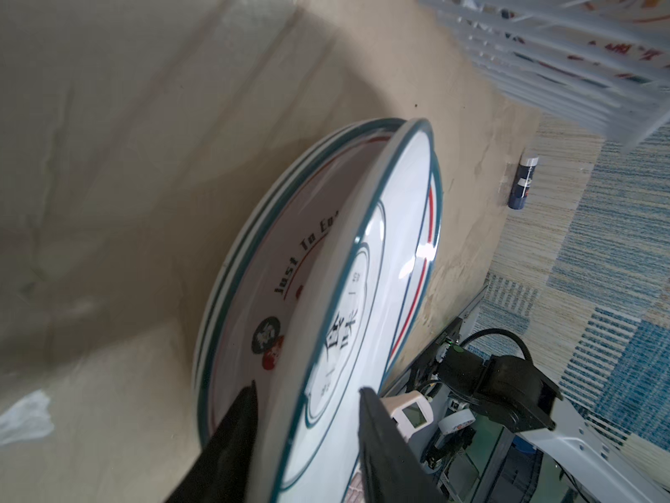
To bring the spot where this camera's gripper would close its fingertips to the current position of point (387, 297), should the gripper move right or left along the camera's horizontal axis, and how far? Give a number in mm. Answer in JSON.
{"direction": "right", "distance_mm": 36}

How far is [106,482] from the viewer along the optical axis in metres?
0.11

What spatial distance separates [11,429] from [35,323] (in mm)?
34

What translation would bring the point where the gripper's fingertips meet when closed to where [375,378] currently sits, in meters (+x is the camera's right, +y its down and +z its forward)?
(0.033, 0.021, 0.075)

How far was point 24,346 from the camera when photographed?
0.07 meters

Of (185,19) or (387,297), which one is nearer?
(185,19)

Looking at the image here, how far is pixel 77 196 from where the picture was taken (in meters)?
0.07

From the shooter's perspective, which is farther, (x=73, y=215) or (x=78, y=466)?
(x=78, y=466)

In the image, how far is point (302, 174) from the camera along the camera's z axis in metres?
0.10

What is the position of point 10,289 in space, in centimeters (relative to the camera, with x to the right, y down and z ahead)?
(-8.8, 1.0, 6.8)

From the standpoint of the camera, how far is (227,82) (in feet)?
0.31

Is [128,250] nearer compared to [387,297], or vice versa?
[128,250]

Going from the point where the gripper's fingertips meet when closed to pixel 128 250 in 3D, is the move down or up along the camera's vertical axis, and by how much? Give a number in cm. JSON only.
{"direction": "up", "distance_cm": 4.8}

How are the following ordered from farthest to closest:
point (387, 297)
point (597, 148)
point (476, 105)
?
point (597, 148) → point (476, 105) → point (387, 297)

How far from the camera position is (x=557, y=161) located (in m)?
0.61

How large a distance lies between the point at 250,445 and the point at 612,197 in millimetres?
749

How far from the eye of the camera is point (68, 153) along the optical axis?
0.07 m

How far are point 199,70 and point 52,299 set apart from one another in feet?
0.26

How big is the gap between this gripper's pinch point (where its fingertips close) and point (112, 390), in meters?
0.07

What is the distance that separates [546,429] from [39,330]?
1.657 feet

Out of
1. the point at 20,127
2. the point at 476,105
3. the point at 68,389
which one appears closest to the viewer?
the point at 20,127

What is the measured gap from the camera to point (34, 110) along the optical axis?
6.1 centimetres

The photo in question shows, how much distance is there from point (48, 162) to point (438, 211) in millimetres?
188

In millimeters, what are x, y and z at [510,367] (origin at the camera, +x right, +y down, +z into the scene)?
(241, 150, 420)

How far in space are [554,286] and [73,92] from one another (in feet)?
2.63

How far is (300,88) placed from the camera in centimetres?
12.0

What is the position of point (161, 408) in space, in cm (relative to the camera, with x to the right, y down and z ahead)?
(-7.6, 6.3, 11.7)
